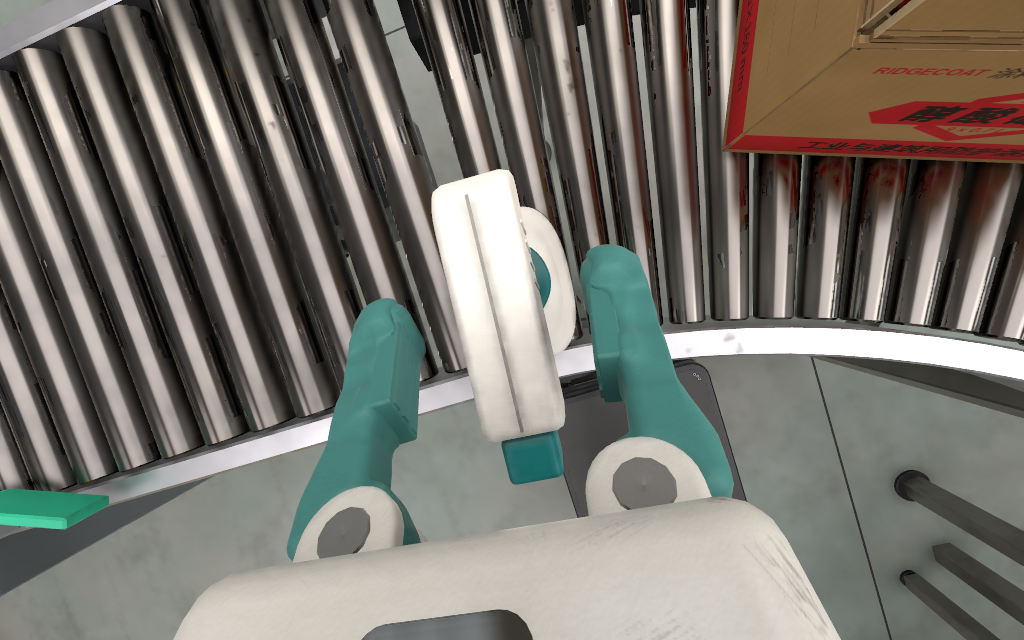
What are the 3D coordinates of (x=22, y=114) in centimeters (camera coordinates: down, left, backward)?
(-21.8, 51.8, -43.0)

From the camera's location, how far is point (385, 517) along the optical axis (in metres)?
0.069

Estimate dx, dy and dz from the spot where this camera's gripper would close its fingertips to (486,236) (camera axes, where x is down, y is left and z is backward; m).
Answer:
(-0.018, 0.003, 0.012)

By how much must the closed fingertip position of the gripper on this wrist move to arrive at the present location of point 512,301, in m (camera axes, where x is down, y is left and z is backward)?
(-0.001, -0.004, 0.012)

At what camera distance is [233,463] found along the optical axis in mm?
430

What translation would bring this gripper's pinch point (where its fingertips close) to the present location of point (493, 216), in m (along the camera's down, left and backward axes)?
(-0.024, 0.001, 0.012)

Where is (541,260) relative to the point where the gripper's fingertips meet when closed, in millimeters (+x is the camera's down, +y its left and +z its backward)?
(-18, -15, -28)

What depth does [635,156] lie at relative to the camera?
0.359 metres

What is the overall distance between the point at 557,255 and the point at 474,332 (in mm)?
149

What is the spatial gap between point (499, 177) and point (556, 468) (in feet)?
0.274

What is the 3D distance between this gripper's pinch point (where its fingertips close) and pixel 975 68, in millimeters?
279

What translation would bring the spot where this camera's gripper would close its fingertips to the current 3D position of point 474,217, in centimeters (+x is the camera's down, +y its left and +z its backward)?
(-2.4, 0.6, 1.1)

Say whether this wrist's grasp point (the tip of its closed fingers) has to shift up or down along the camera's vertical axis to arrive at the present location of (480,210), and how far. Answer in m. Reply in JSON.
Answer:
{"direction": "up", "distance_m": 0.025}

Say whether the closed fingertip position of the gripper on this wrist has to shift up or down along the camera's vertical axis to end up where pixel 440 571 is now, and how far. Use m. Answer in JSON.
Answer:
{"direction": "down", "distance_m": 0.033}

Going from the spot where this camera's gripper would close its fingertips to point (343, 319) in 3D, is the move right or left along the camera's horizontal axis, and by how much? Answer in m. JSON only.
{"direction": "left", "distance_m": 0.163}

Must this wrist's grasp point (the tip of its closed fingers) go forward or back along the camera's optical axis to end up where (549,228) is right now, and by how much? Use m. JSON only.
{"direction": "forward", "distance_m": 0.135}

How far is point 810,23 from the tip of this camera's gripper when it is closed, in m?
0.264

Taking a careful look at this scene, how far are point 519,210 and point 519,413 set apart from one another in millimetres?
64

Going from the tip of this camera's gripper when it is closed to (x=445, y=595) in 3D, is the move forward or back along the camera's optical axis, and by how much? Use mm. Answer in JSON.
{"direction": "back", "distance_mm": 79}

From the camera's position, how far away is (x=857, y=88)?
0.759 feet
